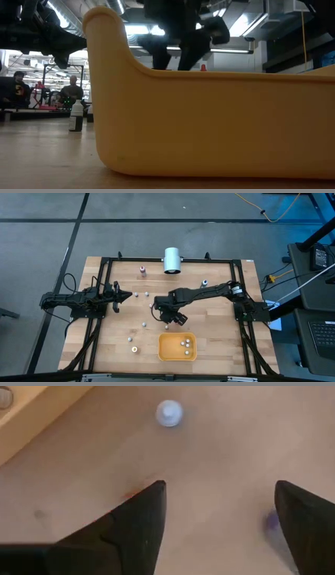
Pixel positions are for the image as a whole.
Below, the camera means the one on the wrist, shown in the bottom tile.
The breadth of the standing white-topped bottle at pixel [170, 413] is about 1.8 centimetres.
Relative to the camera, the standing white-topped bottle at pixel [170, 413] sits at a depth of 15.7 centimetres.
